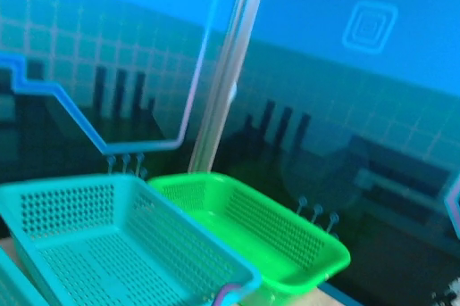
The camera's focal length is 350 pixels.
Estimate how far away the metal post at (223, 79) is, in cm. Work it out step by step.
True size ≈ 5.0 cm
Edge pixels: (214, 76), (235, 83)
Apparent size = √((235 - 214)² + (83 - 76)²) = 22 px
Depth = focal length × true size / apparent size = 350 × 5.0 / 22 = 79.5 cm
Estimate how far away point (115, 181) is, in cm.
65.2
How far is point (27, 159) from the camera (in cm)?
54.6
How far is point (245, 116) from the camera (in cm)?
79.3
